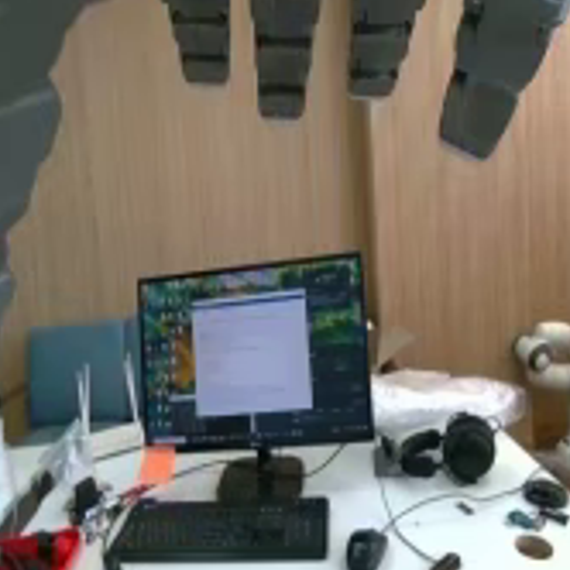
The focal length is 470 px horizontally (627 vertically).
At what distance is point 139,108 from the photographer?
2.78 m

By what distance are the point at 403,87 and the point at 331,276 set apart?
5.915 feet

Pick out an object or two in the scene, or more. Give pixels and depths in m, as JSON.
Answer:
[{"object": "black keyboard", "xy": [221, 530], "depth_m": 0.965}, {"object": "mouse", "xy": [365, 554], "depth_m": 0.840}, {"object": "wood-panelled wall", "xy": [527, 214], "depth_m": 2.723}, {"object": "monitor", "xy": [252, 348], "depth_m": 1.107}]

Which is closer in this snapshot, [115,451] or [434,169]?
[115,451]

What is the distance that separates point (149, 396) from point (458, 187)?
2.10 meters

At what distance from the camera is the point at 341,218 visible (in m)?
2.90

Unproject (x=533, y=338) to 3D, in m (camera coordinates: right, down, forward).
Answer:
(1.342, 0.216, 2.601)

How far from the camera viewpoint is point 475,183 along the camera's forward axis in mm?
2673

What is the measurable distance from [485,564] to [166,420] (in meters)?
0.71

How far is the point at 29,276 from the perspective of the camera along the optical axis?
279.6cm

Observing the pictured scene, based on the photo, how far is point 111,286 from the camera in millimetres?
2833

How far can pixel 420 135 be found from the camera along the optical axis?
262.8 cm

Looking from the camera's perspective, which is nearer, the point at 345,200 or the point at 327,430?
the point at 327,430

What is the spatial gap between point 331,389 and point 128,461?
0.61 meters

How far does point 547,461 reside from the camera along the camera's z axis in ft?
8.66

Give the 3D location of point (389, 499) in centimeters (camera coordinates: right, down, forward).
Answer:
(22.5, 34.9, 103.4)

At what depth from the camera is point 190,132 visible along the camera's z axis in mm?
2808

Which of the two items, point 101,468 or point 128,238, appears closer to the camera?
point 101,468
